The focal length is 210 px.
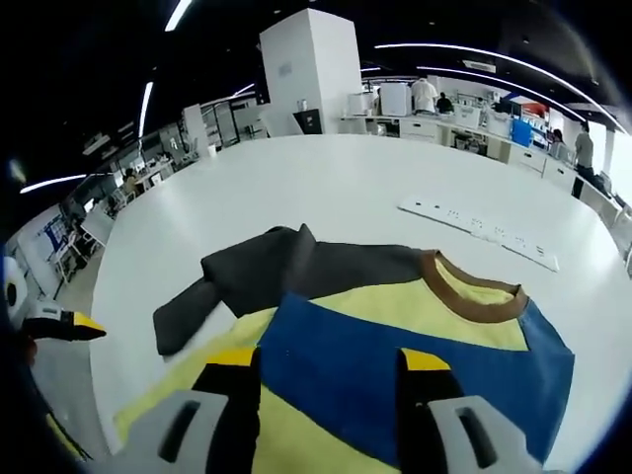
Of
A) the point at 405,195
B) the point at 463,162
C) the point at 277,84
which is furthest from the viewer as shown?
the point at 277,84

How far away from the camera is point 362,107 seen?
1.847 m

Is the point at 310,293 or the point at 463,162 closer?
the point at 310,293

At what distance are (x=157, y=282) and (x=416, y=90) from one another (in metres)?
4.644

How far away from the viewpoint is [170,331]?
0.179 metres

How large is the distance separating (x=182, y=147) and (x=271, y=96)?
3732 mm

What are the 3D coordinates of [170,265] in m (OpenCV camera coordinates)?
(-0.266, 0.019, 0.282)

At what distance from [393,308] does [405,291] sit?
0.023 meters

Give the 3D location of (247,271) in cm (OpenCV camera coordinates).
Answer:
(-9.3, 2.0, 23.2)

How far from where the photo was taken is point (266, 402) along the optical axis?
0.126 meters

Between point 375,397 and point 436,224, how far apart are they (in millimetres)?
248

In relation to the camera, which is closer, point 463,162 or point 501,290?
point 501,290

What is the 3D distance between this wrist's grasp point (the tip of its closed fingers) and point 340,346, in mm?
37

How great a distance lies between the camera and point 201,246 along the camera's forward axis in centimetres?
30.9

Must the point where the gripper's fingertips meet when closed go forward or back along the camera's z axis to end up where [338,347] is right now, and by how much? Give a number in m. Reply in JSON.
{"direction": "forward", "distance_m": 0.030}

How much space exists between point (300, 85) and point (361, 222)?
2.718 m

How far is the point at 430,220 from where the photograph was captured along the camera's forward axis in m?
0.282

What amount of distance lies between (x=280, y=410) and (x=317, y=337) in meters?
0.071

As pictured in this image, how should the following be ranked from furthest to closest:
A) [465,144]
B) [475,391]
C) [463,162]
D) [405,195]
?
[465,144] > [463,162] > [405,195] > [475,391]

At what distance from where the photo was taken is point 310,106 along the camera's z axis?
6.944 feet

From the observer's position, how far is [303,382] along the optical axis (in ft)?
0.450

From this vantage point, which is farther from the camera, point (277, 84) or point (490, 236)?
point (277, 84)

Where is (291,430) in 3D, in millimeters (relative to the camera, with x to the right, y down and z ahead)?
(-25, 127, 108)

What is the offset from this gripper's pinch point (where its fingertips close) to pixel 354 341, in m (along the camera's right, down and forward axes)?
(0.012, 0.017, 0.033)

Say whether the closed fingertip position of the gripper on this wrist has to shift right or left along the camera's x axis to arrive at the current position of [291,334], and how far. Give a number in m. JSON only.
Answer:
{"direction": "left", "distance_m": 0.041}

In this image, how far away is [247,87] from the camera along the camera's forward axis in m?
4.281

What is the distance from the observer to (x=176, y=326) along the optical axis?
0.185 m
